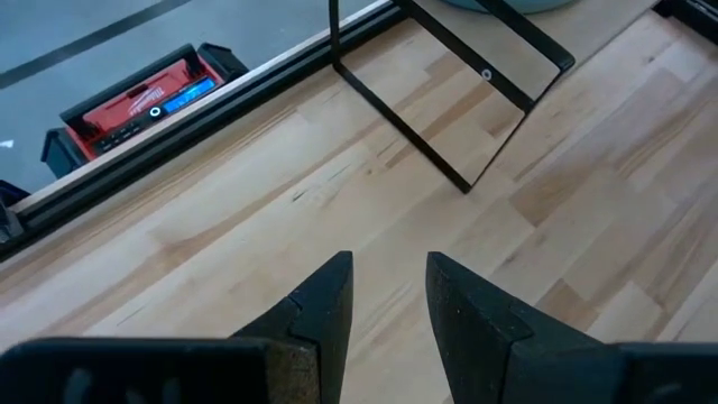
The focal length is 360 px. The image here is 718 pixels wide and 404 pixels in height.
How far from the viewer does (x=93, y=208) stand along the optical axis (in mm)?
326

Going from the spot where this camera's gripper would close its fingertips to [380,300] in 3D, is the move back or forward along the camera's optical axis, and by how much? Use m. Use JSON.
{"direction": "forward", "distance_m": 0.201}

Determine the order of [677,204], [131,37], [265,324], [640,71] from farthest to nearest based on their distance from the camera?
1. [131,37]
2. [640,71]
3. [677,204]
4. [265,324]

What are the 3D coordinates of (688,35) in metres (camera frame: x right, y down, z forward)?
(0.420, -0.218, 0.463)

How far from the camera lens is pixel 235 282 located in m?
0.309

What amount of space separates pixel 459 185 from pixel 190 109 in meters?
0.276

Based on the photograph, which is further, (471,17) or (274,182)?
(274,182)

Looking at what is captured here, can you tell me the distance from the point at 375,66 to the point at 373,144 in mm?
102

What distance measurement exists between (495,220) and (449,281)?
28.3 centimetres

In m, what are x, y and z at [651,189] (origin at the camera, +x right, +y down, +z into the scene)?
(0.298, -0.017, 0.370)

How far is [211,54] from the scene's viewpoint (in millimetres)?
961

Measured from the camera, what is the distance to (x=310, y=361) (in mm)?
48

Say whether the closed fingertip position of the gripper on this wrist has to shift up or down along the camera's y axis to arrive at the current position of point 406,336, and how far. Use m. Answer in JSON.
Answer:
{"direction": "down", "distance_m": 0.089}

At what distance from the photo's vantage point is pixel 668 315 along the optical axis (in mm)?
320

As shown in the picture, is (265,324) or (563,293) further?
(563,293)

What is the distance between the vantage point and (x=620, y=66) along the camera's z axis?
435 millimetres

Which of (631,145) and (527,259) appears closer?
(527,259)

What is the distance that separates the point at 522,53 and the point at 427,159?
152mm

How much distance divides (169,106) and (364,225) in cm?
79.2

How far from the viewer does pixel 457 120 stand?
0.388 metres

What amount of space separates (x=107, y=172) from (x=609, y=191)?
0.486 m

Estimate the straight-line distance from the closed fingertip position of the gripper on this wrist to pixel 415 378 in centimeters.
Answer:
21.7

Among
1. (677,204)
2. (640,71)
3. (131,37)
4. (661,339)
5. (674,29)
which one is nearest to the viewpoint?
(661,339)

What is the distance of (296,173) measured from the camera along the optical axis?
35.2cm

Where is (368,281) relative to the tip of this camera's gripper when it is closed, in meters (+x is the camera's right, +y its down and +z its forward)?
(-0.004, 0.047, 0.206)

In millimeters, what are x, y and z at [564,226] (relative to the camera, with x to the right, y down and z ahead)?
(196, 20, 347)

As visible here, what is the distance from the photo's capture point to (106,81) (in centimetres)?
142.2
